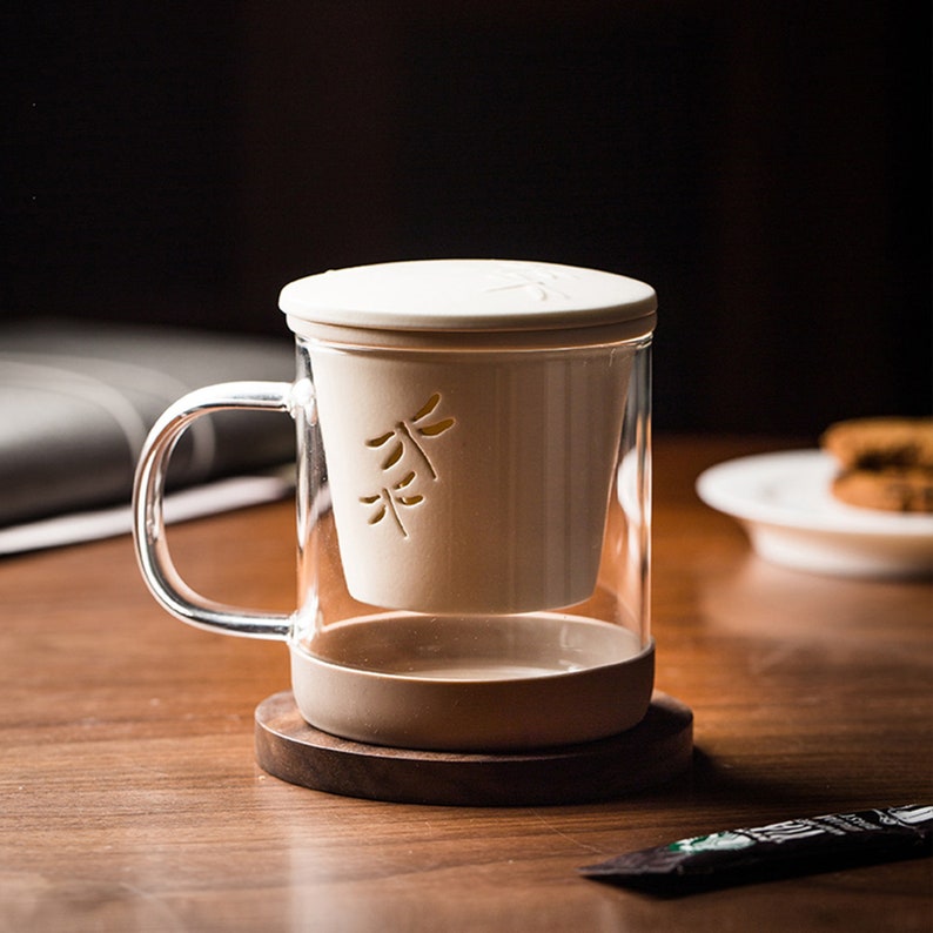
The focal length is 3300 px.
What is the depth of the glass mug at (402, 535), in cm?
75.0
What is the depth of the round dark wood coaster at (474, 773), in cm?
75.8
